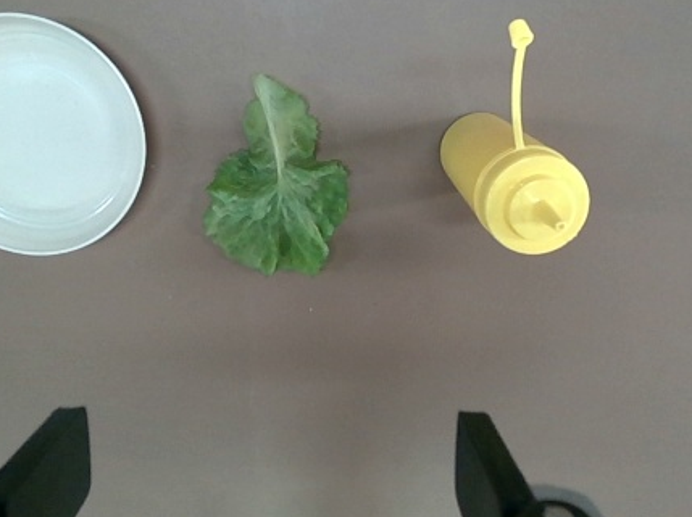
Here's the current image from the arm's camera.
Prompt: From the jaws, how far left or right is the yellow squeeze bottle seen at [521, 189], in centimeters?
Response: It's 12.8 centimeters to the right.

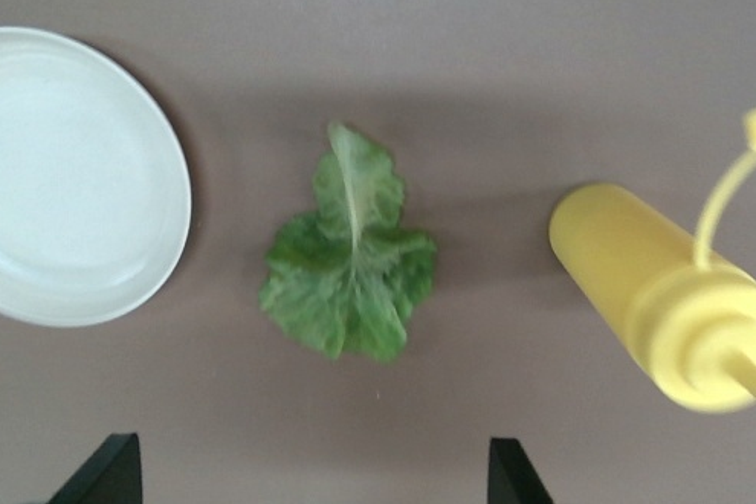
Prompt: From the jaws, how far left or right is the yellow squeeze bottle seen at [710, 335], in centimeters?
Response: It's 15.8 centimeters to the right.

